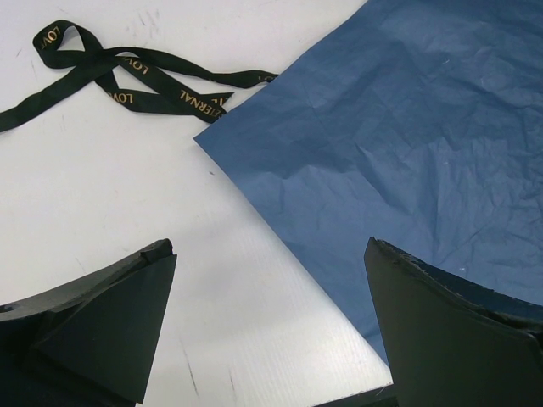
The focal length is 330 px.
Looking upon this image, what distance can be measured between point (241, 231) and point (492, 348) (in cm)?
31.5

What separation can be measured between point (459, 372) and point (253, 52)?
0.386 m

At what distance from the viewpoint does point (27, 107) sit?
1.298 feet

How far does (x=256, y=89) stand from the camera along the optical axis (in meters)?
0.383

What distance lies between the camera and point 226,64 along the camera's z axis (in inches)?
15.23

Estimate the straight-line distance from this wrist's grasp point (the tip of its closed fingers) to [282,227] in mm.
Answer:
194

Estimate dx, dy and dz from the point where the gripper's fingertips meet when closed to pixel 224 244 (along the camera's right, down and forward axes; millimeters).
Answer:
(-53, 22, 220)

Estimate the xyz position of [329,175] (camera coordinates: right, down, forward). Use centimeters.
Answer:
(5.9, -3.6, 35.4)

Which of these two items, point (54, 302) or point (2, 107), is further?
point (2, 107)

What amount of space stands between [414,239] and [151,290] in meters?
0.301

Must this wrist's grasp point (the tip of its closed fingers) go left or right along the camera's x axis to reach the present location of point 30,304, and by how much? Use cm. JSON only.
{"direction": "left", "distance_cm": 5.4}

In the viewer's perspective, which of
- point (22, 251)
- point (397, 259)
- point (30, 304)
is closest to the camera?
point (30, 304)

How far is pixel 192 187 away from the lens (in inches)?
14.86

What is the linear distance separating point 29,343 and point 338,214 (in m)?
0.312

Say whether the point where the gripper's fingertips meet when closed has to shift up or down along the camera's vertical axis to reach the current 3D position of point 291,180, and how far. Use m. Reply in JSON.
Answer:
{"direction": "up", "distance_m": 0.047}

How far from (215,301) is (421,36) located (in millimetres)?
374

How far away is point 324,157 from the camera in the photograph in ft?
1.169

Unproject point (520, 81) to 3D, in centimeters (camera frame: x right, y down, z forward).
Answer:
(27.0, -13.9, 36.0)

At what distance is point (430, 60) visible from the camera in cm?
36.8

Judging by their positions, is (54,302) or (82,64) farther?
(82,64)

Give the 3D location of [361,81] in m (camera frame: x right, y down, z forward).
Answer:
(0.098, -0.141, 0.369)

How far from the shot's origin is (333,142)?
35.9 centimetres

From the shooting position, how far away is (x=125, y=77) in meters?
0.393

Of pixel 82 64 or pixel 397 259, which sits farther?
pixel 82 64

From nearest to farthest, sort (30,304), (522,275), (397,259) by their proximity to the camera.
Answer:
(30,304) < (397,259) < (522,275)

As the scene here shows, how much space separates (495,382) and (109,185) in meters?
0.401

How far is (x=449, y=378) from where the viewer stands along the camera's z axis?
0.080m
